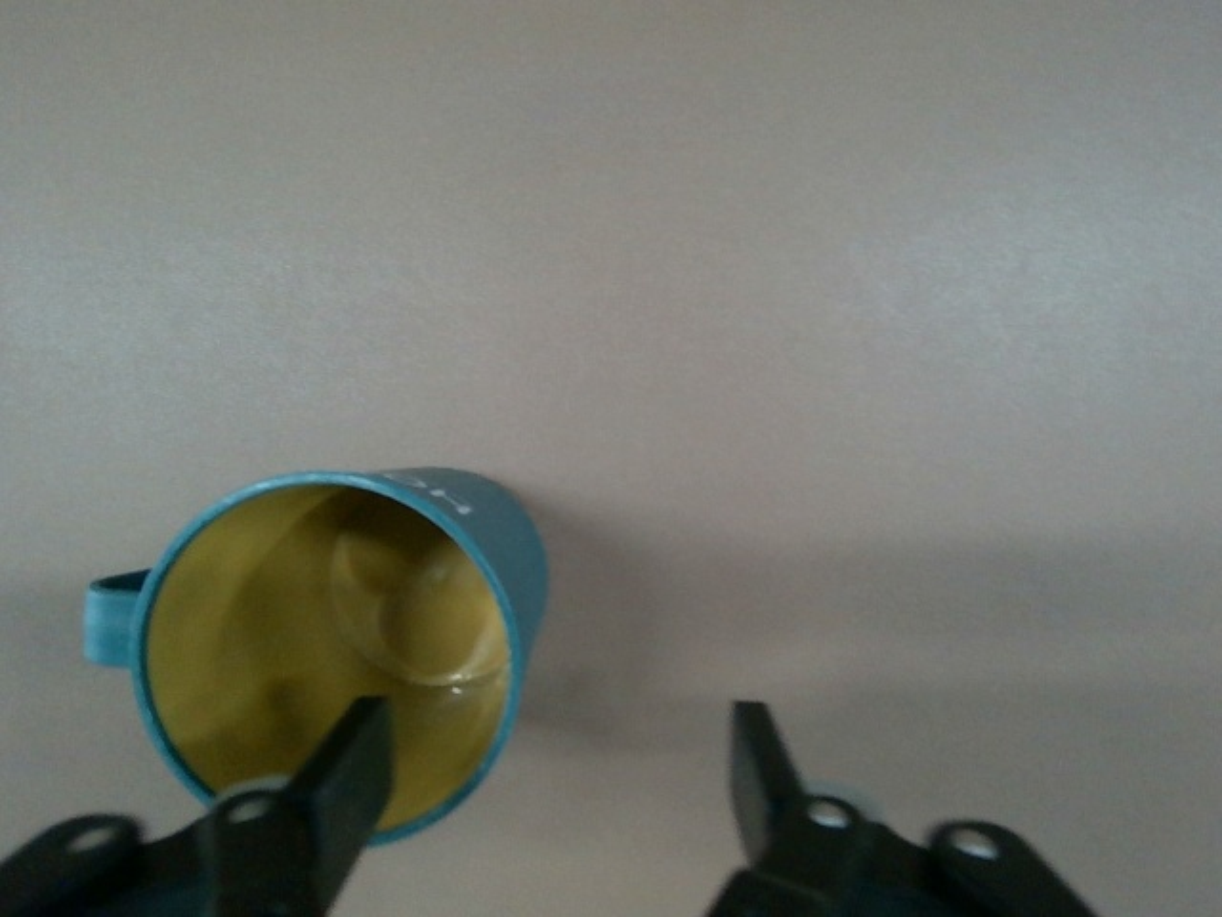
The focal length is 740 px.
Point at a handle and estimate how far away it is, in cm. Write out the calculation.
Position in the image: (111, 597)
Edges: (101, 663), (118, 576)
Span in pixels = √((118 - 101)² + (663 - 576)²) = 89 px
Real span ≈ 2.1 cm
Distance = focal length × real span / span in pixels = 740 × 2.1 / 89 = 17.5 cm
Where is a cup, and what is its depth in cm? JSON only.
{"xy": [319, 591], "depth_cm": 24.0}
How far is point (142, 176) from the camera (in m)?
0.246
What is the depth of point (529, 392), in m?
0.246
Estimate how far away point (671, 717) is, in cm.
24.9
